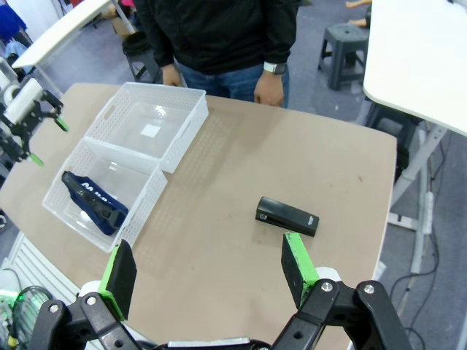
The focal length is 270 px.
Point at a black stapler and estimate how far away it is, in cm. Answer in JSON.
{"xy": [273, 211], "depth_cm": 45.8}
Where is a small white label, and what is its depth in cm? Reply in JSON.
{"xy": [149, 130], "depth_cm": 68.2}
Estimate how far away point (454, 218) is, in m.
1.187
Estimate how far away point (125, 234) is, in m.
0.486
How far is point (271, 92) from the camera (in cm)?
67.8
